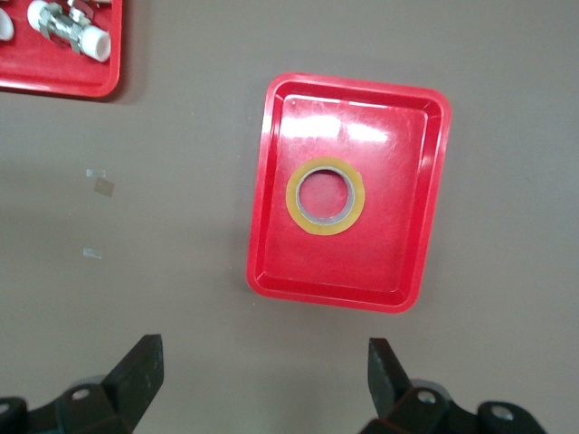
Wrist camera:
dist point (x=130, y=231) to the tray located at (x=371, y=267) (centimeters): 39
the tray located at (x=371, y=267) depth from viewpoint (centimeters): 55
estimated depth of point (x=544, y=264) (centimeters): 54
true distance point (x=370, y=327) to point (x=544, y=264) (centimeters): 29
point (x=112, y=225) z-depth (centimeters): 56
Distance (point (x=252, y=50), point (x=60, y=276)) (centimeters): 48
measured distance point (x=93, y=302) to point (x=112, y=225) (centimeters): 14
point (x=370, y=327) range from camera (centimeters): 57
